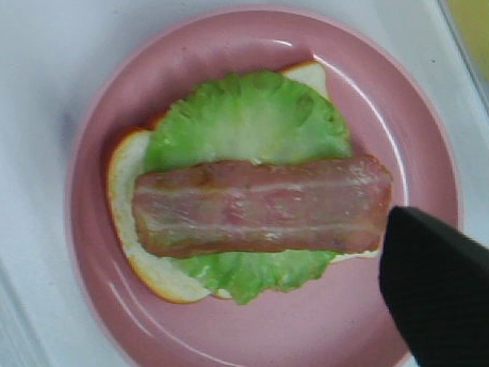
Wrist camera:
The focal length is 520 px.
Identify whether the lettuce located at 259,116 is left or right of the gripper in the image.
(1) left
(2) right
2
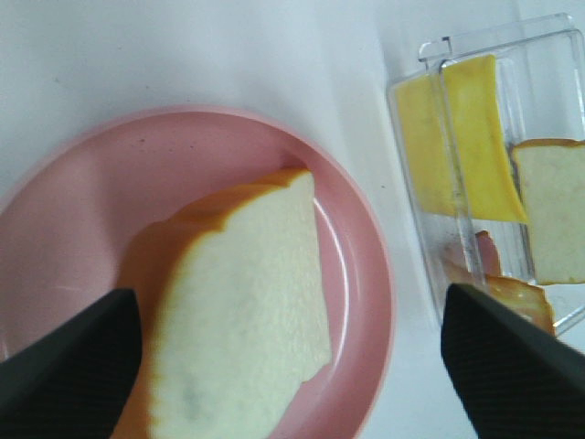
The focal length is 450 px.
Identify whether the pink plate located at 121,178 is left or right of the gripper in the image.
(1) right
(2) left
2
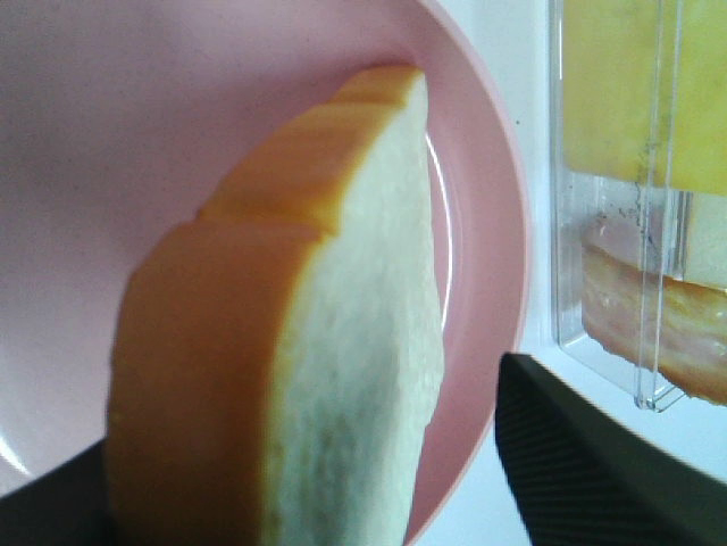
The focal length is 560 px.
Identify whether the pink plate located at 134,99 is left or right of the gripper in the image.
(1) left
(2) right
1
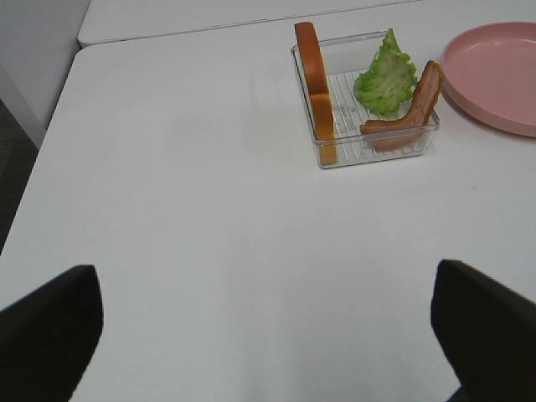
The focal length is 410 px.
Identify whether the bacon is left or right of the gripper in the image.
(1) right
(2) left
1
